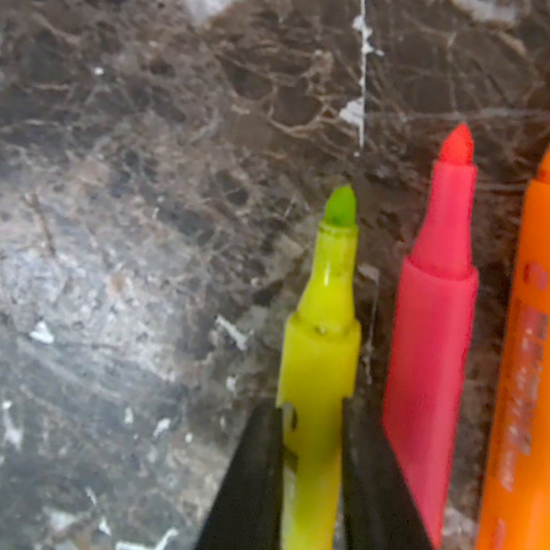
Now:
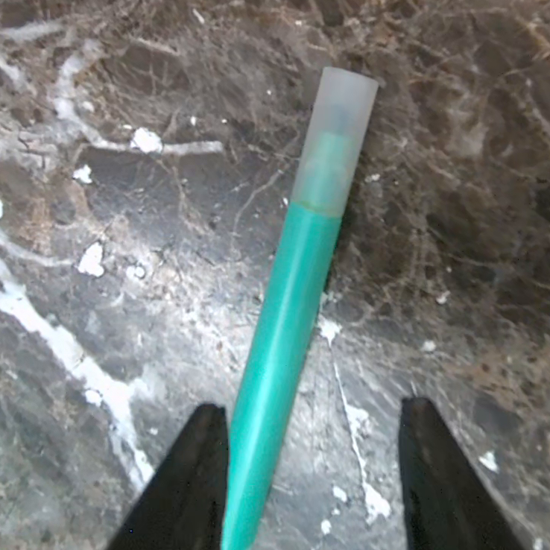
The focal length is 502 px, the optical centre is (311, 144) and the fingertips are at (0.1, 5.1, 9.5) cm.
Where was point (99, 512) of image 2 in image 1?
out of view
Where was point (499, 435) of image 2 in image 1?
[44, 297]
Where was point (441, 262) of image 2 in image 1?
out of view
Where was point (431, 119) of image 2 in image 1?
out of view
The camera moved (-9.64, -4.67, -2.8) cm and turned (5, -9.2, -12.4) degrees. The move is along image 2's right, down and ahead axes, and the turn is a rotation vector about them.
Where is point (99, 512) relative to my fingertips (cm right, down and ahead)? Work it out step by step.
In image 1: out of view, so can't triangulate
Depth ≈ 15.8 cm
Right of the camera ≈ -6.7 cm
Down from the camera ≈ 10.8 cm
Offset = (right, down, depth) - fingertips = (-6.7, 10.8, 15.8) - (0.1, 5.1, 9.5) = (-6.8, 5.7, 6.3) cm
Would the fingertips close on that exact spot? no
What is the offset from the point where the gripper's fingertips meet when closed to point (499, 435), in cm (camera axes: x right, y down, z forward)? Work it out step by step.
In image 1: (44, 297)
Lens distortion: small
With the camera's turn undone = (44, 297) rotated by (-5, 9.2, 12.4) degrees = (105, 282)
Shift in x = 105 - 499 = -394 px
Pixels from centre = 105 - 311 = -206 px
Depth = (focal length · move right - pixels from centre · move ahead) / shift = (502 · (-9.64) - (-206) · (-2.8)) / (-394) = (-4839.28 - 576.8) / (-394) = -5416.08 / (-394) = 13.7 cm
Right of the camera ≈ 5.2 cm
Down from the camera ≈ 7.4 cm
Offset = (right, down, depth) - fingertips = (5.2, 7.4, 13.7) - (0.1, 5.1, 9.5) = (5.1, 2.3, 4.2) cm
Would the fingertips close on that exact spot? no
